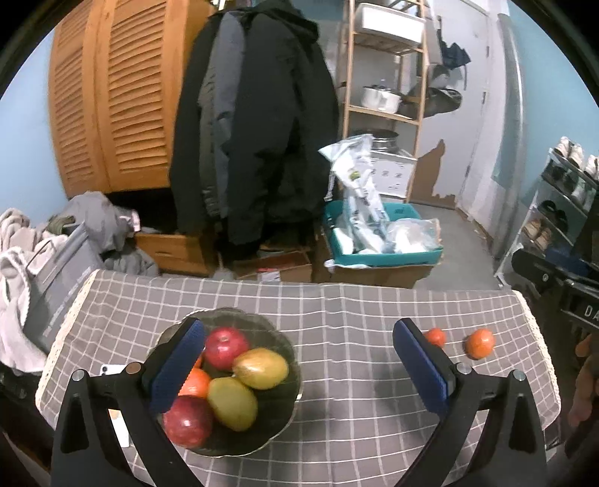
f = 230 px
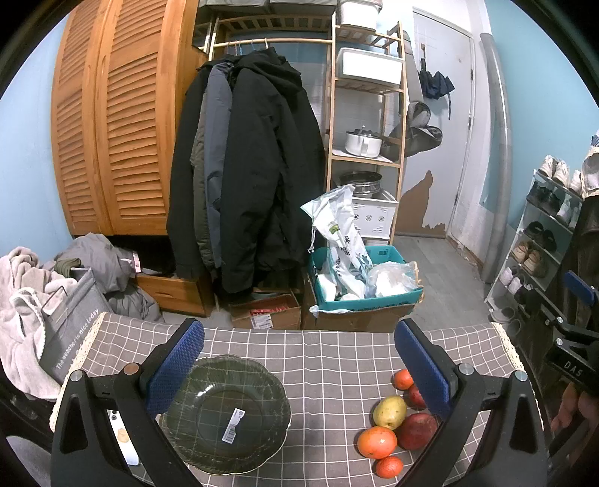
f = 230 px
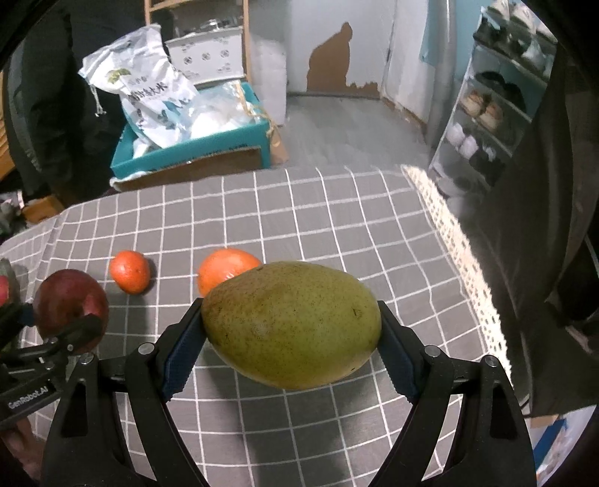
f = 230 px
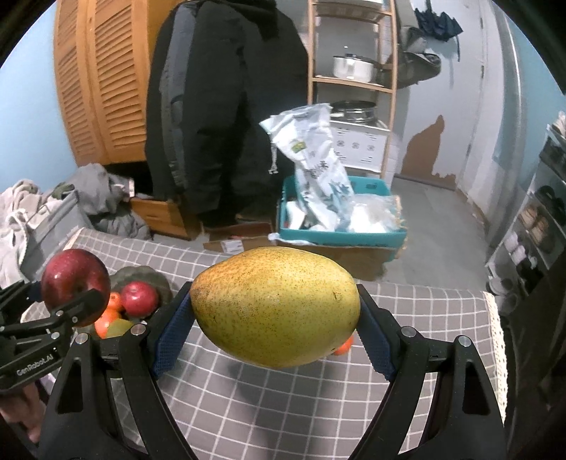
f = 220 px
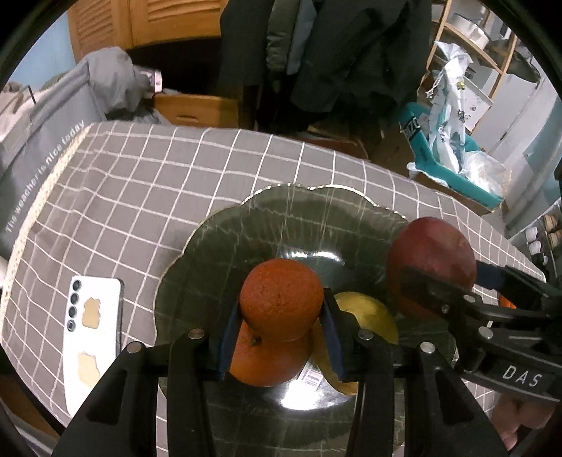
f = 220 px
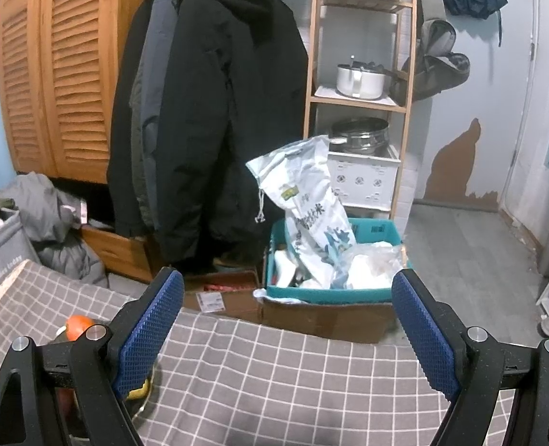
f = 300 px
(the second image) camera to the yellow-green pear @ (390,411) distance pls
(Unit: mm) About 299 mm
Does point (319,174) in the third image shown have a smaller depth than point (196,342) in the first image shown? No
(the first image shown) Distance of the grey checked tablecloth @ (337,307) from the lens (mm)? About 410 mm
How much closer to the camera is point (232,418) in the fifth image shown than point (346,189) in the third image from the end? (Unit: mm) 523 mm
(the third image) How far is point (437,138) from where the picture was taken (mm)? About 1013 mm
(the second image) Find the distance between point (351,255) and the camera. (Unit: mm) About 673 mm
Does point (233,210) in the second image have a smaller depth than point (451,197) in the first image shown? Yes
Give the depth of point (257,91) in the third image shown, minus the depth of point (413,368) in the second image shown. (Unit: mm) 812 mm
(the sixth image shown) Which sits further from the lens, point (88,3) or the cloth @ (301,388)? Point (88,3)
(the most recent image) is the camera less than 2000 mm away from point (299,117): Yes
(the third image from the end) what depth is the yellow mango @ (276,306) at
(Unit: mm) About 81 mm
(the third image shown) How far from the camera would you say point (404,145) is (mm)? About 1058 mm
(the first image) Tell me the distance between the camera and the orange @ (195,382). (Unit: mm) About 257 mm
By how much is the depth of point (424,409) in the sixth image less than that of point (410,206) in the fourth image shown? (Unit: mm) 834 mm
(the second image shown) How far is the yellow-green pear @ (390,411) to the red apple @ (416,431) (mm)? About 66 mm
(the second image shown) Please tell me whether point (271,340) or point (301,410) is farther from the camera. Point (271,340)
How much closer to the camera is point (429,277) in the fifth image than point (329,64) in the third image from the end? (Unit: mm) 654 mm
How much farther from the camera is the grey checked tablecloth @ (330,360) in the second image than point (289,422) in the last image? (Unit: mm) 65 mm
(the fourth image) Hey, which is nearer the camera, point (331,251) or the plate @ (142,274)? The plate @ (142,274)
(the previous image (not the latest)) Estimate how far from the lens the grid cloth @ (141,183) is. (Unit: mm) About 212 mm
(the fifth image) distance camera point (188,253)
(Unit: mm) About 160 mm
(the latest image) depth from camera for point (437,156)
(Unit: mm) About 1509 mm
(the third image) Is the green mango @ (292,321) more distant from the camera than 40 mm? Yes
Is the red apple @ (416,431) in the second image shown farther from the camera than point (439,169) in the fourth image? No
